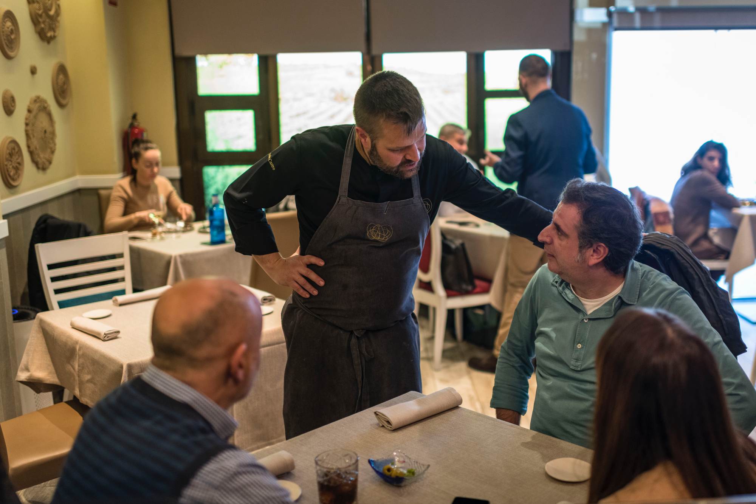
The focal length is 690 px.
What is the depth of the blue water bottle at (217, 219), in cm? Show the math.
Endpoints: (215, 193), (217, 244)
Real size ≈ 28.8 cm
Size in pixels = √((217 − 215)² + (244 − 193)²) = 51 px
Distance = focal length × real size ÷ size in pixels = 690 × 28.8 ÷ 51 = 389.6 cm
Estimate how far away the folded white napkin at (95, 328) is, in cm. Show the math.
Endpoints: (71, 318), (117, 337)
Real size ≈ 18.0 cm
Size in pixels = √((117 − 71)² + (337 − 318)²) = 50 px
Distance = focal length × real size ÷ size in pixels = 690 × 18.0 ÷ 50 = 248.4 cm
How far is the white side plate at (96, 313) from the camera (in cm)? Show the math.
Endpoints: (81, 315), (112, 313)
Real size ≈ 11.9 cm
Size in pixels = √((112 − 81)² + (315 − 313)²) = 31 px
Distance = focal length × real size ÷ size in pixels = 690 × 11.9 ÷ 31 = 264.9 cm
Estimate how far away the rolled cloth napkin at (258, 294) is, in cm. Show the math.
Endpoints: (242, 286), (276, 298)
Real size ≈ 15.4 cm
Size in pixels = √((276 − 242)² + (298 − 286)²) = 36 px
Distance = focal length × real size ÷ size in pixels = 690 × 15.4 ÷ 36 = 295.2 cm
